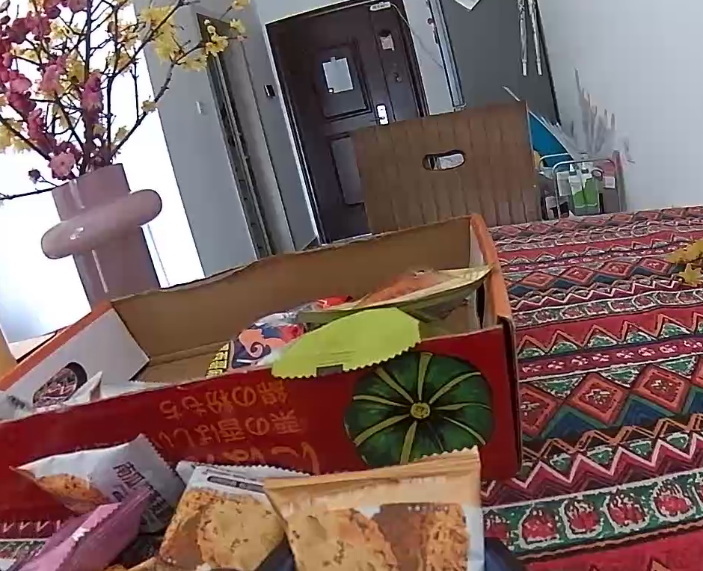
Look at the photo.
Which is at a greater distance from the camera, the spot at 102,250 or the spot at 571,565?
spot at 102,250
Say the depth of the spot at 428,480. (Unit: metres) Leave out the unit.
0.130
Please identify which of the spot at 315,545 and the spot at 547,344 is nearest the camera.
spot at 315,545
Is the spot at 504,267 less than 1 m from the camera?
Yes
